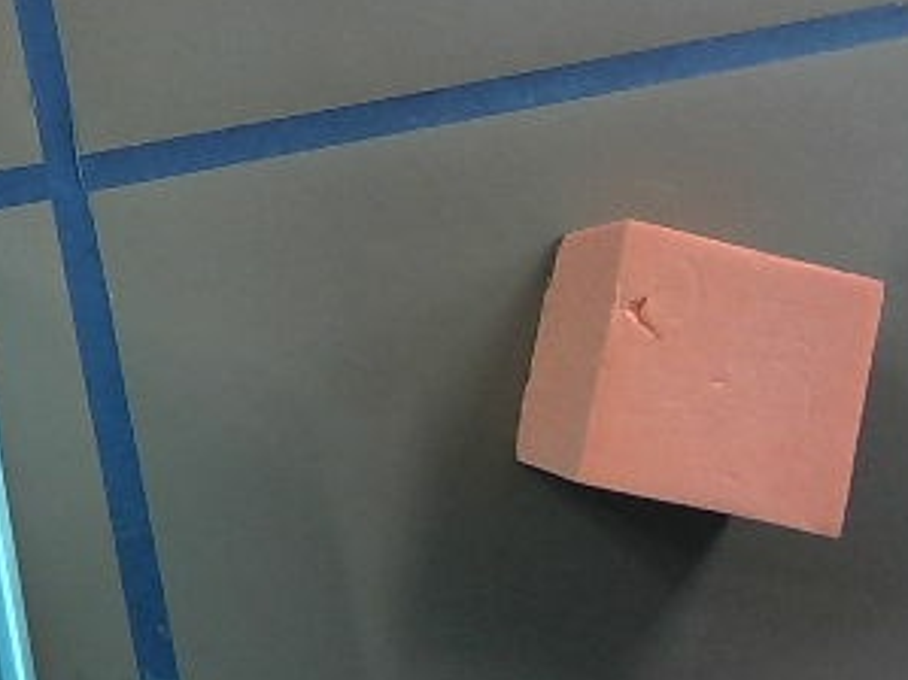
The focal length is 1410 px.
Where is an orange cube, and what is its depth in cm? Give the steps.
Pixel: (699, 374)
Endpoints: (540, 337), (860, 405)
Size in pixels = √((860 − 540)² + (405 − 337)²) = 327 px
Real size ≈ 7.7 cm
Distance = focal length × real size ÷ size in pixels = 1410 × 7.7 ÷ 327 = 33.2 cm
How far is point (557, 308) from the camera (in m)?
0.36
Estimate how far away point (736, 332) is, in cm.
32.2
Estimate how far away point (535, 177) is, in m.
0.38
